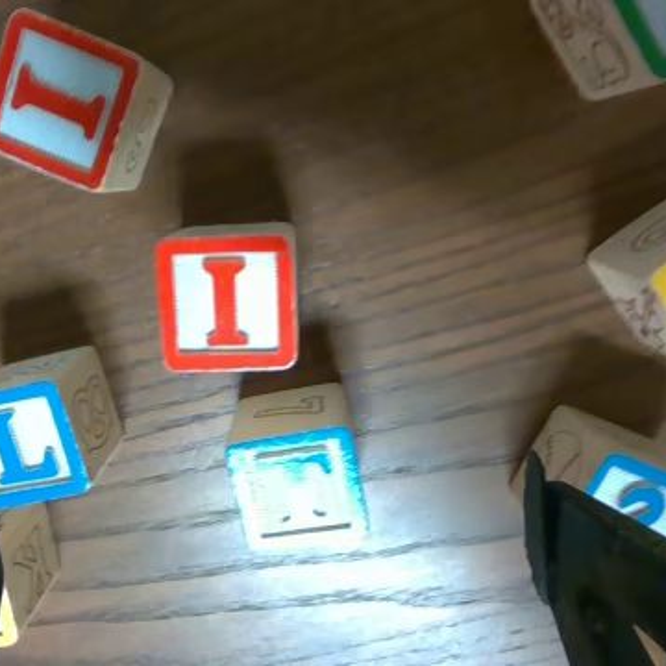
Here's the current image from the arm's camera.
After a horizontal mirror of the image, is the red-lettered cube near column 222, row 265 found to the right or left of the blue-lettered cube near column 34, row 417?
left

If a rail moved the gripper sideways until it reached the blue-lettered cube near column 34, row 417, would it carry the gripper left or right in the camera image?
left

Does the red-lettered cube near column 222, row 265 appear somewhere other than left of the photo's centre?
no

